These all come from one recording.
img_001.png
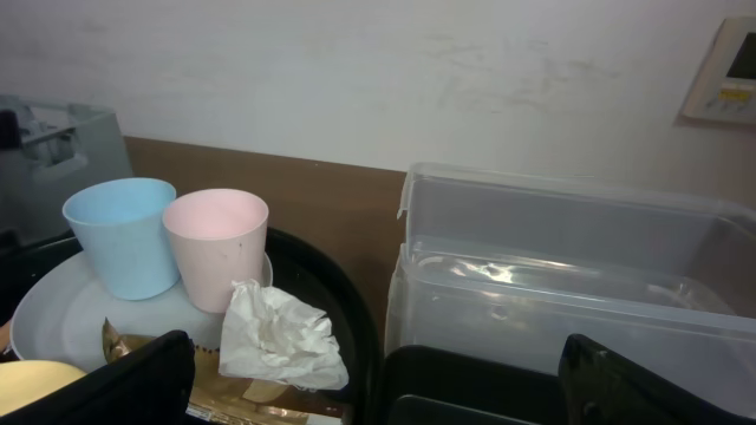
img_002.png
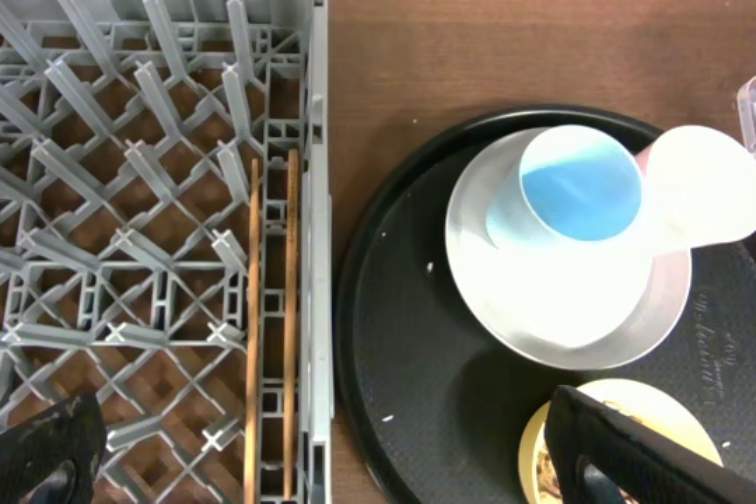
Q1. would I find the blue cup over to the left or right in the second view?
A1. right

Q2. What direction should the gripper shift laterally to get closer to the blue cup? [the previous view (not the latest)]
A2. left

